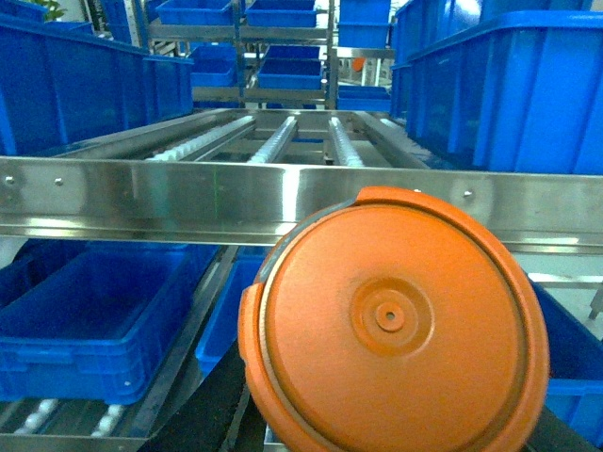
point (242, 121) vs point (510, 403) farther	point (242, 121)
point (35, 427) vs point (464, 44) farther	point (35, 427)
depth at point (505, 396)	63 mm
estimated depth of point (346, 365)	65 mm
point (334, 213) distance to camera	71 mm
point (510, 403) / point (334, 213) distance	44 mm
